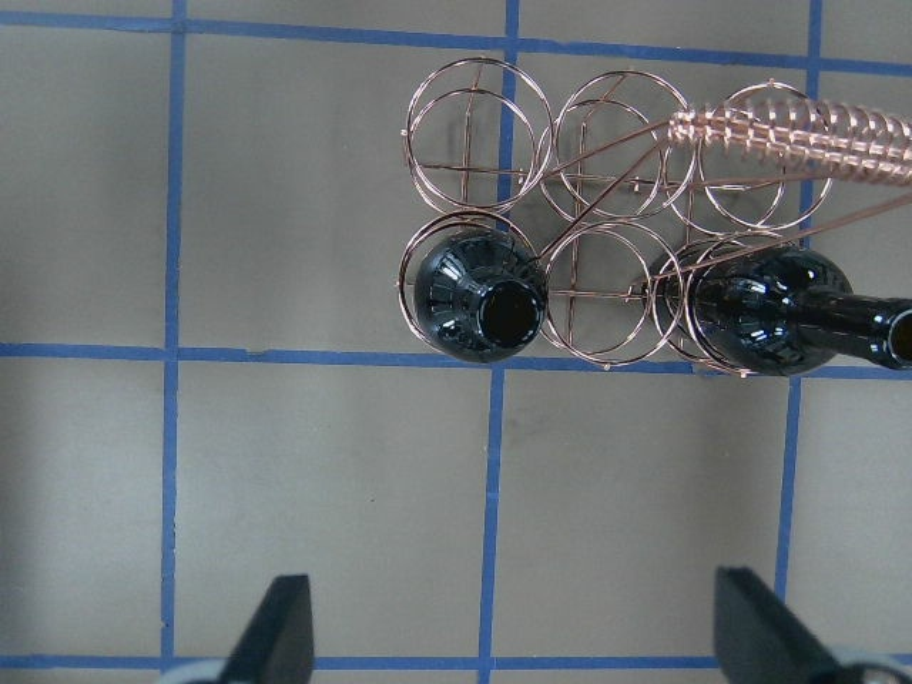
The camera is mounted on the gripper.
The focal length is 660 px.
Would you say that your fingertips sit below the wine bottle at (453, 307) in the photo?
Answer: Yes.
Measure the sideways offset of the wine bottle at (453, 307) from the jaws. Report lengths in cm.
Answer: The lateral offset of the wine bottle at (453, 307) from the gripper fingertips is 1.5 centimetres to the left.
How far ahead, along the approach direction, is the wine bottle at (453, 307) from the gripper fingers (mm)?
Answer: For the fingertips to be even with the wine bottle at (453, 307), the arm must advance 166 millimetres.
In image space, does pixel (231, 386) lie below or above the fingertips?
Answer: In the image, pixel (231, 386) is above the fingertips.
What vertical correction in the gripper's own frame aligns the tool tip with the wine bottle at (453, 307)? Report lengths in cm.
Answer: The TCP, moving up or down in the gripper frame to center on the wine bottle at (453, 307), needs to go 6.0 centimetres up.
